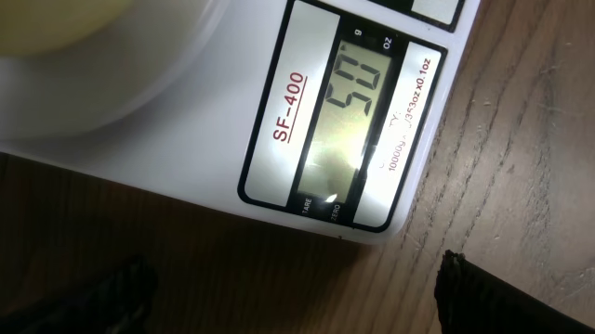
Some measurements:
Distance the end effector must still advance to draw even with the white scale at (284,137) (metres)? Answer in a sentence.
Depth-wise, along the approach, the white scale at (284,137) lies in front of the fingers by 0.023 metres.

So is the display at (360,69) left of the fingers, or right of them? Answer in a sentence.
The lateral correction needed for the display at (360,69) is to the right.

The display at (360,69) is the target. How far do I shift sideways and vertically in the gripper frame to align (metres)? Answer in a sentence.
The sideways and vertical offset from the gripper's axis to the display at (360,69) is 0.021 metres to the right and 0.058 metres up.

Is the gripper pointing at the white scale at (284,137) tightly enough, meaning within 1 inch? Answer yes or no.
No.

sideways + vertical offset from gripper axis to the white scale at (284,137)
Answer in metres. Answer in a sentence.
To center the white scale at (284,137) on the tool axis, the gripper moves 0.004 metres to the left and 0.037 metres up.

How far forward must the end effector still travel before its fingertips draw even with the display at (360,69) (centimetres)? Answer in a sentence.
In the gripper's forward direction, the gap from the tips to the display at (360,69) measures 3.3 centimetres.

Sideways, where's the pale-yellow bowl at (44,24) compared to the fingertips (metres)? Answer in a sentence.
Compared with the fingertips, the pale-yellow bowl at (44,24) sits off to the side by 0.062 metres to the left.

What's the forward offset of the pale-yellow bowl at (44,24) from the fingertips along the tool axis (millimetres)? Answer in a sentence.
Along where the gripper points, the separation between its tips and the pale-yellow bowl at (44,24) is 11 millimetres.

